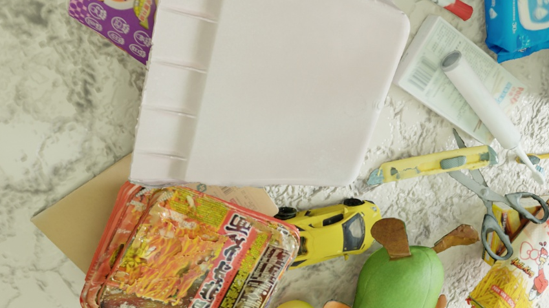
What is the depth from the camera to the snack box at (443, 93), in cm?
68.4
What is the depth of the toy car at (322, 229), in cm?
69.4
